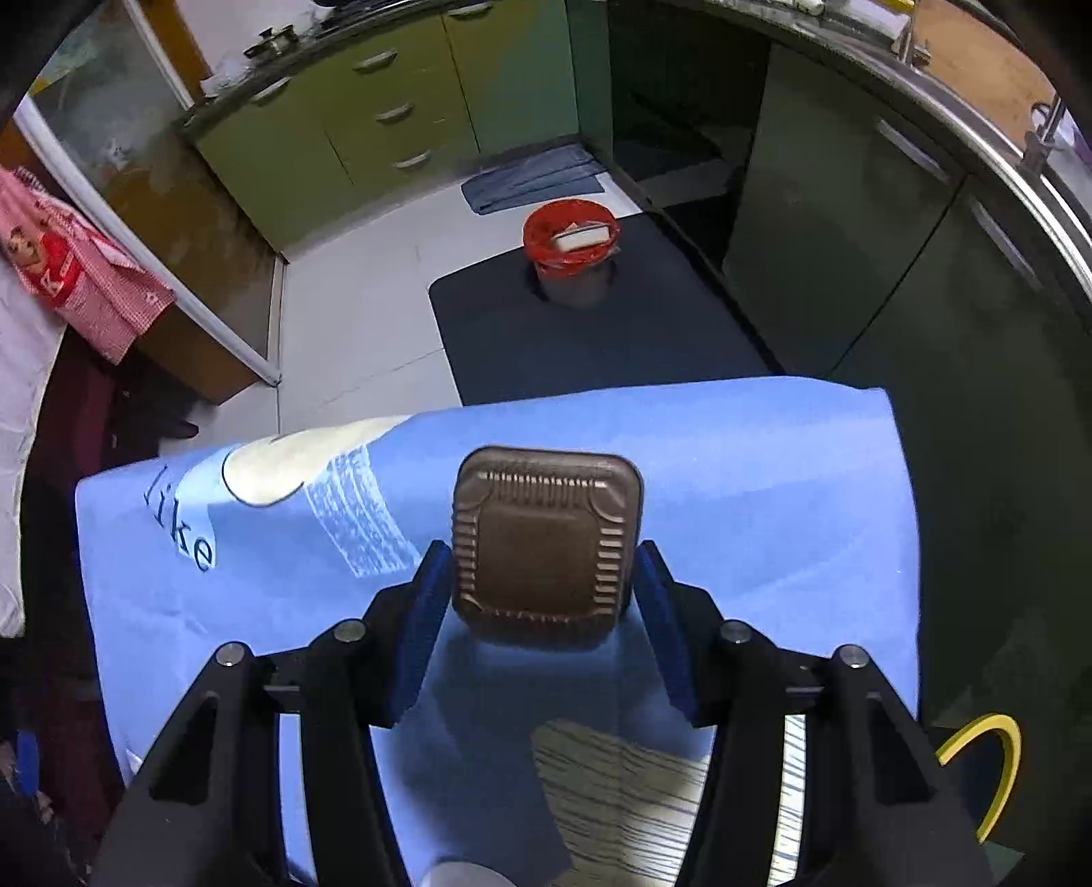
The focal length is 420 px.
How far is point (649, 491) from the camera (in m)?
0.159
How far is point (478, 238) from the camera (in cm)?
125.9
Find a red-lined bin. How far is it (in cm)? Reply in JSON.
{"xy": [571, 239], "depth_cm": 95.6}
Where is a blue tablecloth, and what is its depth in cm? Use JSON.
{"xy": [750, 477], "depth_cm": 15.4}
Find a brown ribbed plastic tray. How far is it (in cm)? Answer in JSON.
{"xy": [547, 540], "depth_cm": 11.2}
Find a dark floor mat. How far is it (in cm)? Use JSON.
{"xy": [581, 327], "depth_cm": 107.5}
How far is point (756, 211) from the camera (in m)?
0.701
